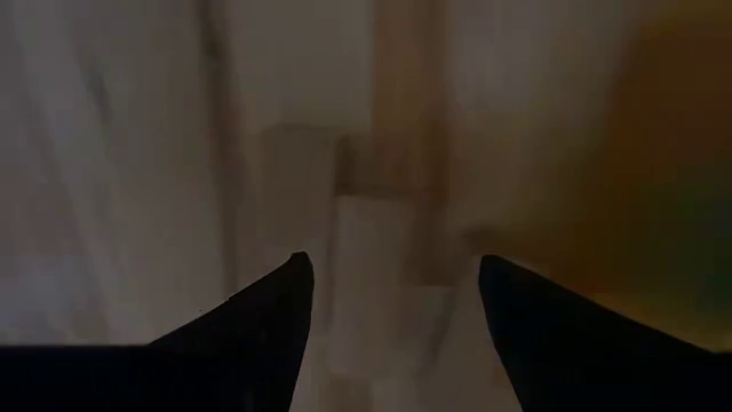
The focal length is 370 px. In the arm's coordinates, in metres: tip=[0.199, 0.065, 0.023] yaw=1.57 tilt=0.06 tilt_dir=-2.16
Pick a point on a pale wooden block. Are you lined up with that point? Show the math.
Pale wooden block: pixel (374, 221)
Spot straight below the gripper: (399, 234)
Gap right in the picture ~ -0.009 m
Gap up in the picture ~ 0.006 m
Picture right, in the arm's axes = (cos(yaw), sin(yaw)) = (cos(1.57), sin(1.57)) = (0.001, 1.000)
Picture up, in the arm's axes = (-sin(yaw), cos(yaw)) = (-1.000, 0.001)
Move = gap right * picture right + gap up * picture up = -0.009 * (0.001, 1.000) + 0.006 * (-1.000, 0.001) = (-0.006, -0.009) m
Goal = tip + move = (0.199, 0.065) + (-0.006, -0.009) = (0.193, 0.056) m
Distance to move = sqrt((-0.006)**2 + (-0.009)**2) = 0.011 m
Lined up (within 0.02 m)? 0.011 < 0.02, so yes
